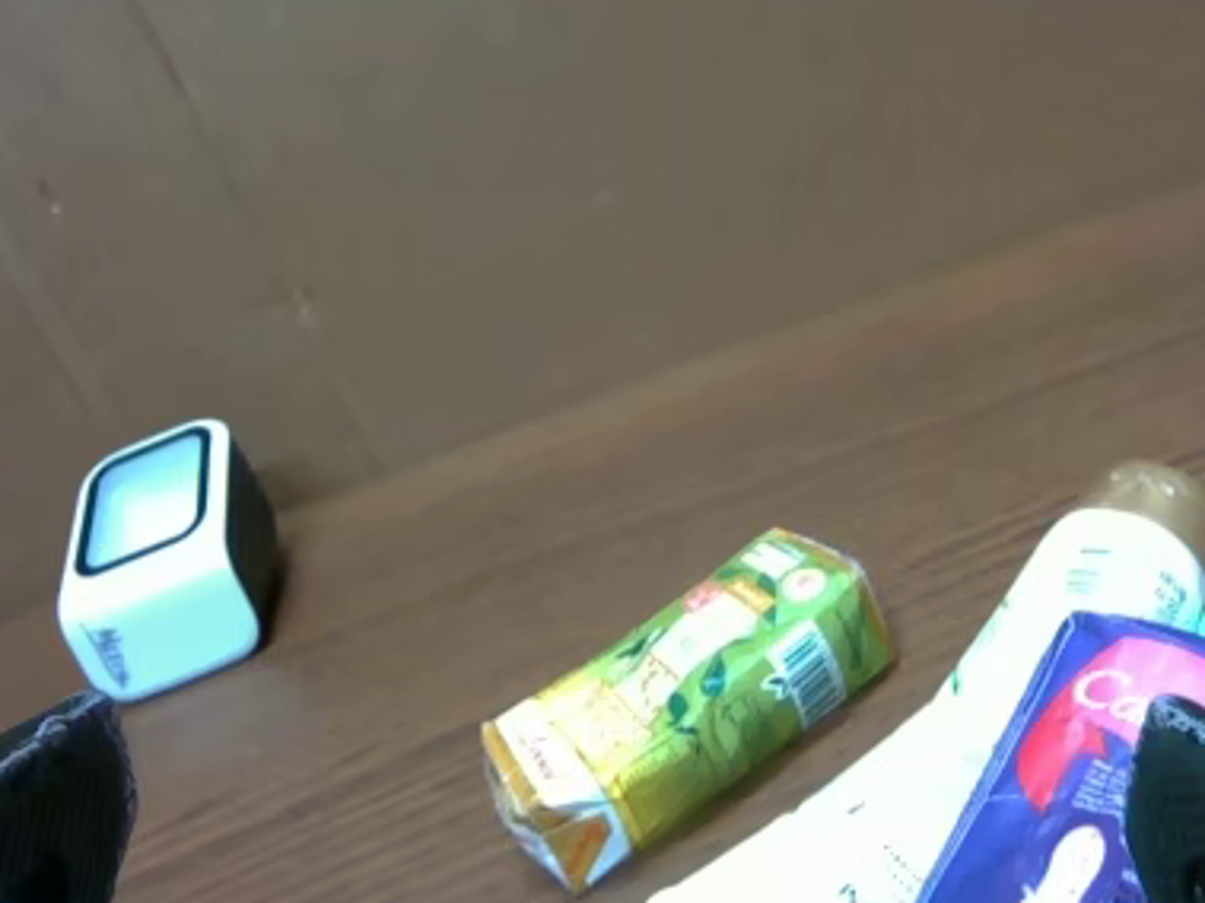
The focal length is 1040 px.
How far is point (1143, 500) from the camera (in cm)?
31.1
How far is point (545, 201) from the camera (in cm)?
60.8
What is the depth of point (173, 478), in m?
0.549
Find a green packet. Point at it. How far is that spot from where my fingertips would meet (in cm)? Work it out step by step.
Where the fingertips would meet: at (621, 753), depth: about 9.5 cm
Green packet: at (643, 732), depth: about 32.5 cm
Forward = object depth - fingertip depth = 32.5 - 9.5 = 23.0 cm
Right of the fingertips: about 0.7 cm
Down from the fingertips: about 7.8 cm
Total distance = sqrt(forward^2 + right^2 + down^2) = sqrt(23.0^2 + 0.7^2 + 7.8^2) = 24.3 cm
